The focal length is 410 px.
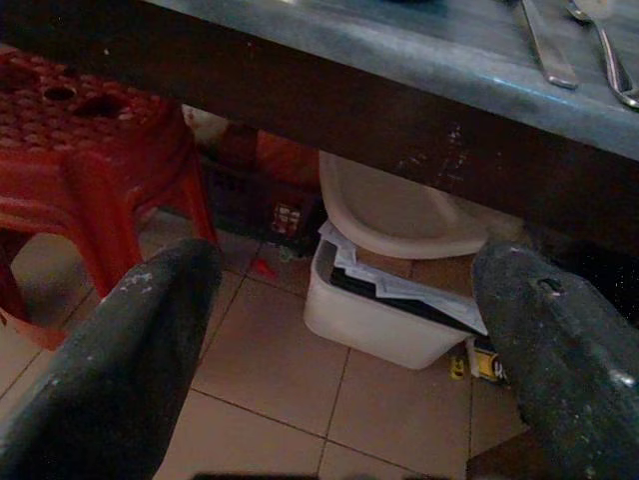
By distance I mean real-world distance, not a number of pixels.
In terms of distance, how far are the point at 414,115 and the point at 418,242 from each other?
493 millimetres

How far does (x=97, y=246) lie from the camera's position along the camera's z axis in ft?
1.675

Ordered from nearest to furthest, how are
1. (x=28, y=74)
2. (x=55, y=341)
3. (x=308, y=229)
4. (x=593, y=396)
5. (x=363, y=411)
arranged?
(x=593, y=396), (x=28, y=74), (x=55, y=341), (x=363, y=411), (x=308, y=229)

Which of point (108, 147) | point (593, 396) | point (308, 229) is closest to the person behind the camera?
point (593, 396)

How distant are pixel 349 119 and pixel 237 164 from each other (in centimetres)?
68.7

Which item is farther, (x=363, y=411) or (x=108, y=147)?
(x=363, y=411)

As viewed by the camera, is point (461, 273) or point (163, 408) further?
point (461, 273)

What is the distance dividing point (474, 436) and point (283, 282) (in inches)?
20.24

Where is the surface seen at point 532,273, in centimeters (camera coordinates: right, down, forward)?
(4.2, 0.7, 8.0)

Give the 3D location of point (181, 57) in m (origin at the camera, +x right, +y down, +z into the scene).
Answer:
(-0.087, -0.110, 0.239)

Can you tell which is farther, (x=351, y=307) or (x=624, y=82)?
(x=351, y=307)

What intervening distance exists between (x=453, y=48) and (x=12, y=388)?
864mm

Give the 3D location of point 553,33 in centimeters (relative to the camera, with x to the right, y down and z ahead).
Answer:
(15.0, -13.5, 25.9)

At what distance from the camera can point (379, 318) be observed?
2.390 ft

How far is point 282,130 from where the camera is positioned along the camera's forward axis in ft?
0.895

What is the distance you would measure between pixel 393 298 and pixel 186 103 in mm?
502

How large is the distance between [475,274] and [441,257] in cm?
63.8

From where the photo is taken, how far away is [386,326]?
74.8 centimetres

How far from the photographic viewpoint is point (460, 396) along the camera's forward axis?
0.844 m

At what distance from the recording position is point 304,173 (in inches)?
34.24

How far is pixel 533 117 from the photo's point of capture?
0.201m

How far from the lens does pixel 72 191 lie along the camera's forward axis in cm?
45.5

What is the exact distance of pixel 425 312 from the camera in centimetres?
69.2
